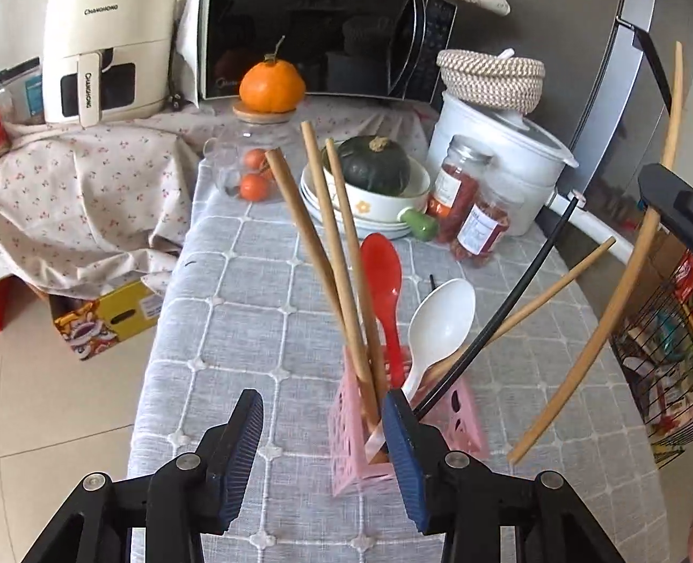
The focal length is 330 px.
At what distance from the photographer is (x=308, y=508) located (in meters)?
0.195

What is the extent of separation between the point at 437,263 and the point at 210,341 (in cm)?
29.5

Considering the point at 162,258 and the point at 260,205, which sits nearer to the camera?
the point at 260,205

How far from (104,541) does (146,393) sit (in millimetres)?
233

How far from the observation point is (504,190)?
14.44 inches

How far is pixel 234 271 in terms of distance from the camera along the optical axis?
0.342 metres

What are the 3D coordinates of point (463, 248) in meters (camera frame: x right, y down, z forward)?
(0.158, -0.046, 0.425)

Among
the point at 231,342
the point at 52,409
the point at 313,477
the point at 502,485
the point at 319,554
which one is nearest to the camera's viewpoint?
the point at 502,485

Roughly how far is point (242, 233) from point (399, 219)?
193 millimetres

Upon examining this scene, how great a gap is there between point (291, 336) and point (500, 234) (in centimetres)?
28.9

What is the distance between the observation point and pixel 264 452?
0.220 meters

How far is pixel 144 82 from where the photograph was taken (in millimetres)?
389

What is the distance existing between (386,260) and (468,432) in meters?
0.109

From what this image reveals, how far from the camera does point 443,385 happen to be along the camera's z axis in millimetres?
179

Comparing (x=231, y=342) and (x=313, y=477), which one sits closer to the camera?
(x=313, y=477)

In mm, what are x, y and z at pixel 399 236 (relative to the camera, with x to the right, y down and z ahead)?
(69, -59, 423)

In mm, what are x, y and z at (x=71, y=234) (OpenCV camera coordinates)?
(-452, -93, 403)

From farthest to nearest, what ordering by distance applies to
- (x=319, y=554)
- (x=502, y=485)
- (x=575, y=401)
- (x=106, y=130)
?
(x=106, y=130) → (x=575, y=401) → (x=319, y=554) → (x=502, y=485)

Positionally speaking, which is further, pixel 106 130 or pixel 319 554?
pixel 106 130

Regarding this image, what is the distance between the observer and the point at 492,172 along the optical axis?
0.423m

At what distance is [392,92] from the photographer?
56.1 centimetres

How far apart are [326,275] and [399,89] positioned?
1.848ft

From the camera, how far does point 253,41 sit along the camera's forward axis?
38.7 cm
